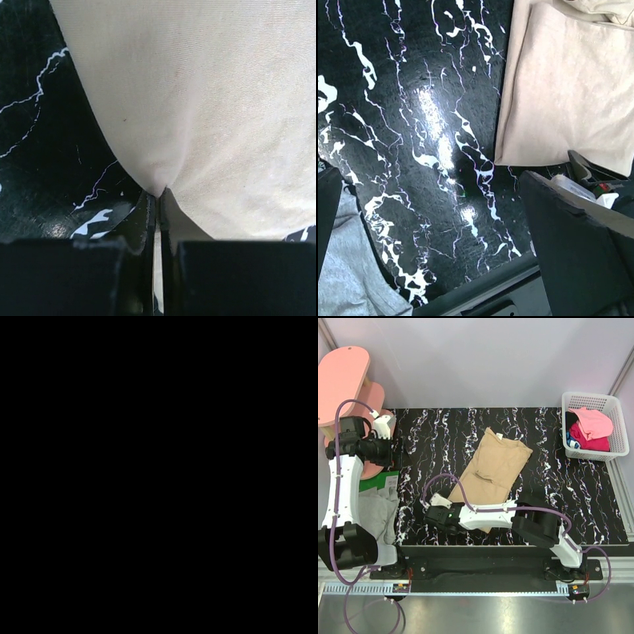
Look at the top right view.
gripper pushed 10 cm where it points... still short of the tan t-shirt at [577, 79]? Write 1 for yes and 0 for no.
1
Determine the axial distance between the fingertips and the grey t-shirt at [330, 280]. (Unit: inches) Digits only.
0.4
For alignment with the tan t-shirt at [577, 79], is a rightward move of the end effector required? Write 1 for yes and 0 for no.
1
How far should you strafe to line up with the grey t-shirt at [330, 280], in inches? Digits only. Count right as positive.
-4.0
